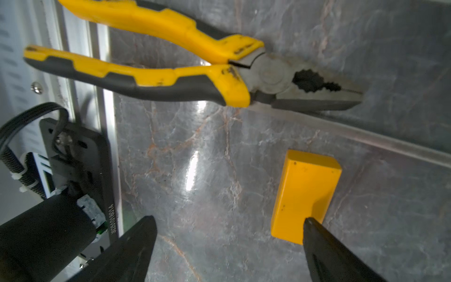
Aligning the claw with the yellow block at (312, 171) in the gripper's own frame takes 5 centimeters to the right and 3 centimeters up.
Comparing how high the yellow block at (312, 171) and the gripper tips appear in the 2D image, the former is higher.
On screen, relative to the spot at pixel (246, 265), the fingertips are higher.
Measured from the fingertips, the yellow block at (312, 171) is 6 centimeters away.
